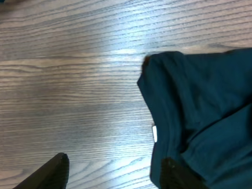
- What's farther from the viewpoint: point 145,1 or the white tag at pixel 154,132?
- the white tag at pixel 154,132
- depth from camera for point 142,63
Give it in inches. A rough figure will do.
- 10in
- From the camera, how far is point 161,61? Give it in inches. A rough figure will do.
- 10in
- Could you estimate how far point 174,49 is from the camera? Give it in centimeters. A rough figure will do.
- 26cm
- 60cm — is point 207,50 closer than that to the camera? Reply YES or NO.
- YES
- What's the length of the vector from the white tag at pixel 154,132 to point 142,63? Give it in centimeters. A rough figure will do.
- 11cm
